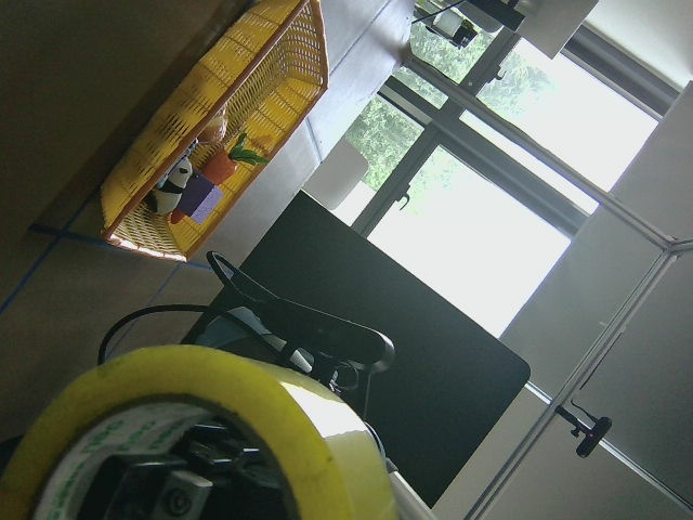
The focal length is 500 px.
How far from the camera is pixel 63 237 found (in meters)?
0.631

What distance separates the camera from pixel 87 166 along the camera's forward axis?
1.906ft

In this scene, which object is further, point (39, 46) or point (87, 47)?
point (87, 47)

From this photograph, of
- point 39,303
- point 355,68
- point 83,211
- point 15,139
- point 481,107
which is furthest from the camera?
point 481,107

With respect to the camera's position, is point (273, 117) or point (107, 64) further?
point (273, 117)

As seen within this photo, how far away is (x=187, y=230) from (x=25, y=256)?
0.276 metres

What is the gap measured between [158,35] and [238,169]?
326 millimetres

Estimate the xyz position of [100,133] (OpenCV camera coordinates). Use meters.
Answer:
(-0.276, -0.145, 0.564)

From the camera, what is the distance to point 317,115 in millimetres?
1163

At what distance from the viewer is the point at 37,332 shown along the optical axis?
72.5 cm

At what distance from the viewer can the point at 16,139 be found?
1.534 feet

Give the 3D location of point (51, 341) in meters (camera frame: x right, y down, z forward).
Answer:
(-0.458, 0.122, 0.779)

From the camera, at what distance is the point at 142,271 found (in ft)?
2.940

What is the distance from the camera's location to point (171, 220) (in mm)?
801

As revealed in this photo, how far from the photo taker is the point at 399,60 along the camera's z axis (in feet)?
4.727

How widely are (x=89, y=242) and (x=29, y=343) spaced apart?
184mm

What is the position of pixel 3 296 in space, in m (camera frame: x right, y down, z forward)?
(-0.411, 0.040, 0.601)

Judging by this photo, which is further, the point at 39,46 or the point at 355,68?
the point at 355,68

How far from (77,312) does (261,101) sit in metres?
0.450

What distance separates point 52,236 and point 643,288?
143.7 centimetres

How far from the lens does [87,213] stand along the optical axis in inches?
25.24

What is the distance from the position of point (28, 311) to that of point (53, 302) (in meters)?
0.042

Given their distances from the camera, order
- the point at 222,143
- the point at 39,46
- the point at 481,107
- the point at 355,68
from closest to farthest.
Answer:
the point at 39,46 → the point at 222,143 → the point at 355,68 → the point at 481,107
